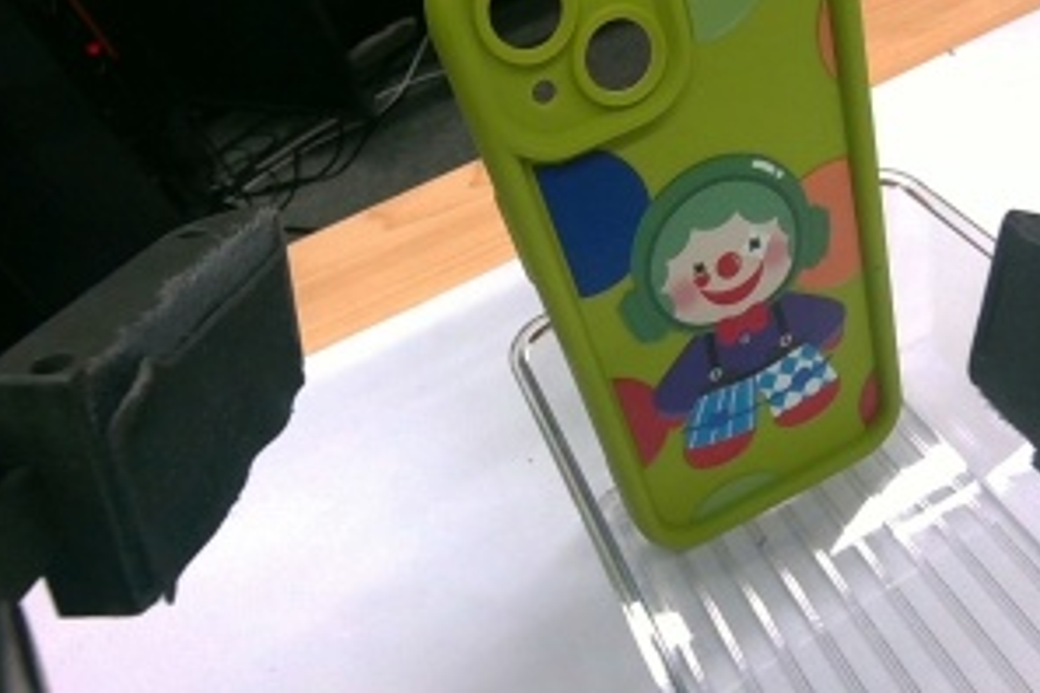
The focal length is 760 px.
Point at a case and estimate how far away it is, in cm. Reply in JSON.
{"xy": [691, 183], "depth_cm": 14.8}
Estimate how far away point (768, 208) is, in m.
0.16
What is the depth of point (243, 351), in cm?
8.3
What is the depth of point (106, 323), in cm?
6.8
